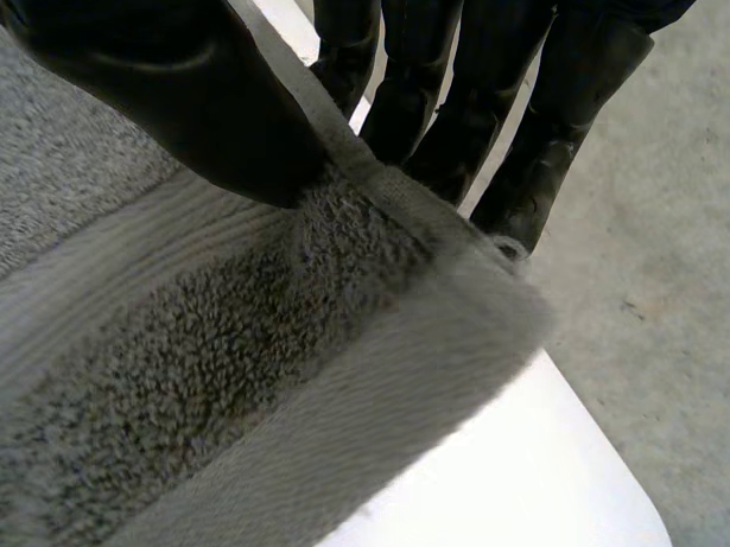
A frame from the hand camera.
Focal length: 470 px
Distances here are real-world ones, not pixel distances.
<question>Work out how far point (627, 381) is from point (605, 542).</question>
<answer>Roughly 17.6 cm</answer>
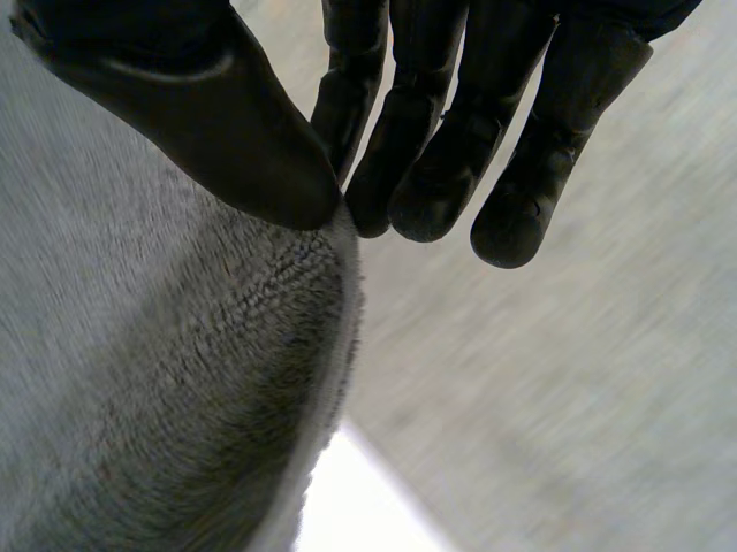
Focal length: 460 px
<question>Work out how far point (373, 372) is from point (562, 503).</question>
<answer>Roughly 27.2 cm</answer>
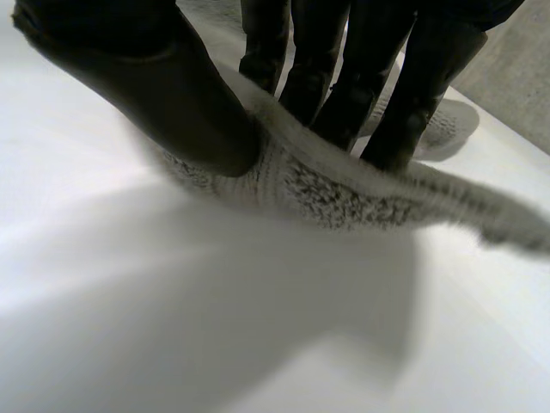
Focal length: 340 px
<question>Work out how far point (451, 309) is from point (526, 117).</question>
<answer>Roughly 51.6 cm</answer>
